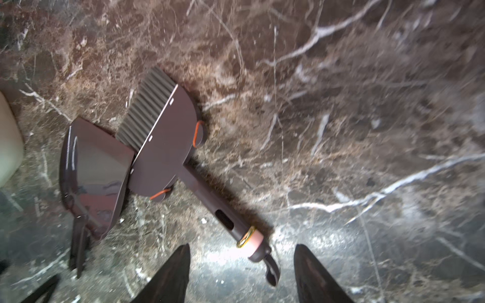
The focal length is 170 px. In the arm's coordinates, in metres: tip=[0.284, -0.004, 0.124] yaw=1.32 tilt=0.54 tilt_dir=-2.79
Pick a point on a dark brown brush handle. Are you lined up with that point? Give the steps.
Dark brown brush handle: at (236, 225)
Where the gripper would land: (269, 199)
Offset right in the image ≈ -0.033 m
Offset up in the image ≈ -0.024 m
Image right, in the arm's axes = (cos(yaw), sin(yaw)) = (cos(1.32), sin(1.32)) = (0.248, 0.969)
Image up, in the arm's axes = (-sin(yaw), cos(yaw)) = (-0.969, 0.248)
Move = offset right * image right + offset up * image up = -0.033 * (0.248, 0.969) + (-0.024) * (-0.969, 0.248) = (0.015, -0.038) m
Goal = tip + move = (0.284, -0.004) + (0.015, -0.038) = (0.299, -0.042) m
Distance to move = sqrt(0.015^2 + (-0.038)^2) = 0.041 m
Lined up (within 0.02 m)? 0.041 >= 0.02, so no
